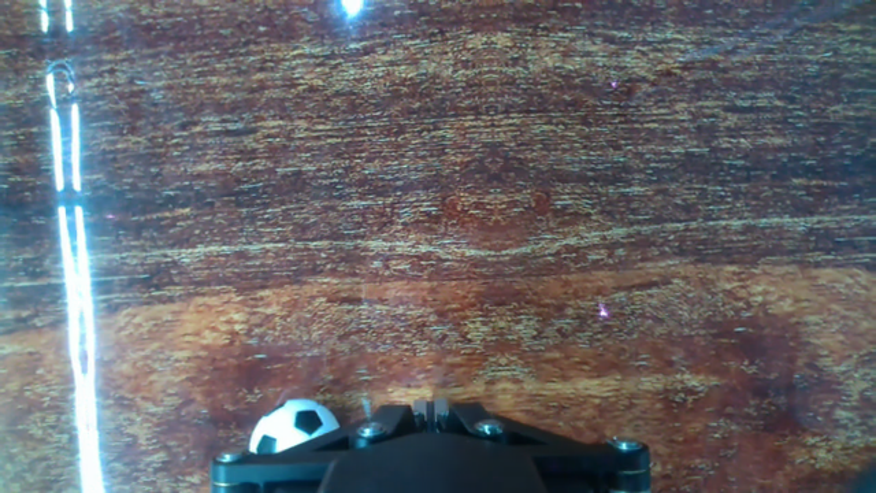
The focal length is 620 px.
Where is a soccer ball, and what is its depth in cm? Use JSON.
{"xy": [299, 422], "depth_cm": 23.0}
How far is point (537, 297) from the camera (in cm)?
26.9
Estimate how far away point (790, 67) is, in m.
0.27
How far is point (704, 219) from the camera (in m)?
0.27
